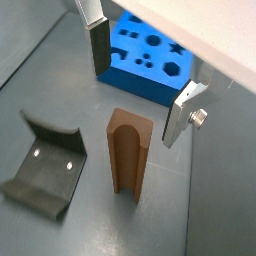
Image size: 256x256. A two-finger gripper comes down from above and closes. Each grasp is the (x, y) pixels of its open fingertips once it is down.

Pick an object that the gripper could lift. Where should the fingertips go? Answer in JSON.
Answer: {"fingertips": [[103, 126], [160, 163]]}

